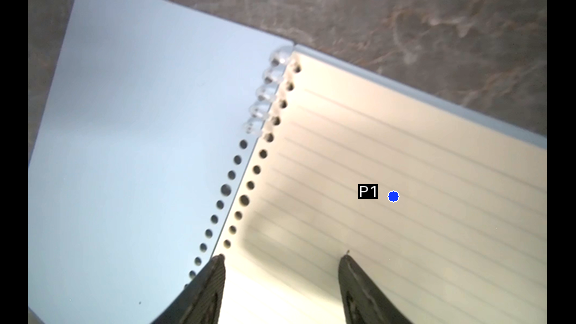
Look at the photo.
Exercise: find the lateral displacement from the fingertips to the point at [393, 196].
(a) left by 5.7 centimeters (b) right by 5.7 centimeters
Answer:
b
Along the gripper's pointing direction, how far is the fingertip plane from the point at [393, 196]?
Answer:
1.5 centimeters
